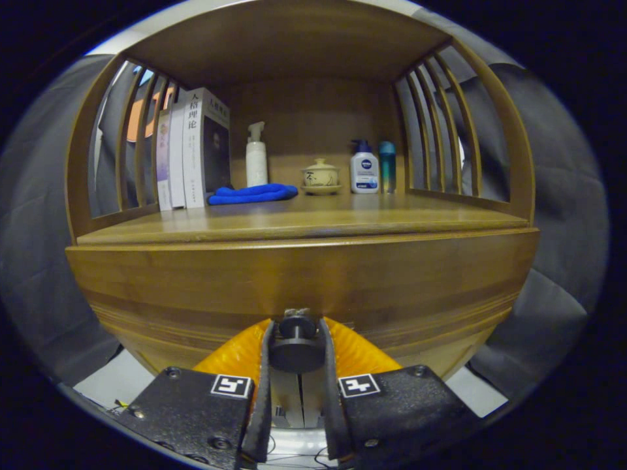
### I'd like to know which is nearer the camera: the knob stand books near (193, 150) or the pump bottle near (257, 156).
The knob stand books.

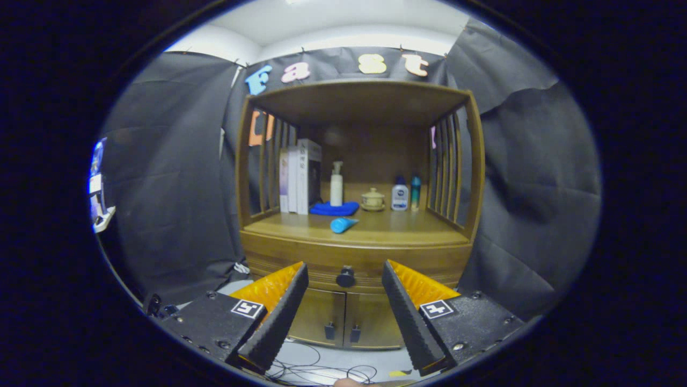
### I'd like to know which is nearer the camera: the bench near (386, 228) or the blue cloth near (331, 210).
The bench.

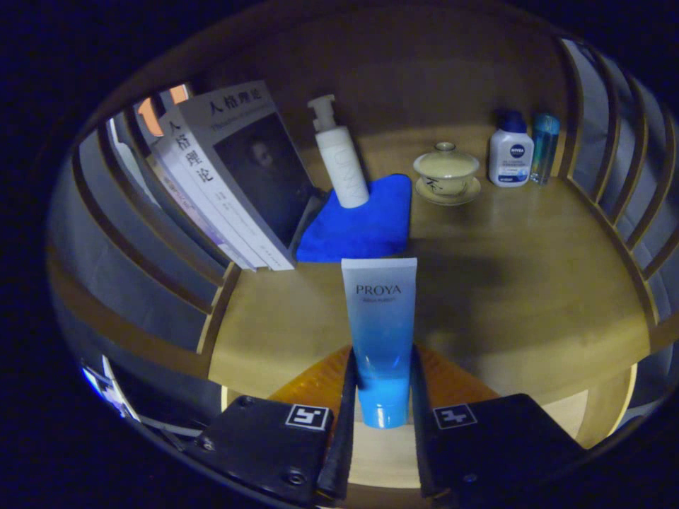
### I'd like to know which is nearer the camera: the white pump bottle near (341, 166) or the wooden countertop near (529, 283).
The wooden countertop.

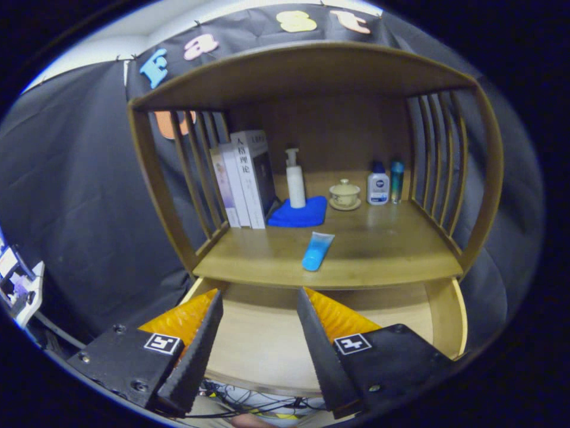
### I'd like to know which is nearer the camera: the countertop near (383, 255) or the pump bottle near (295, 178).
The countertop.

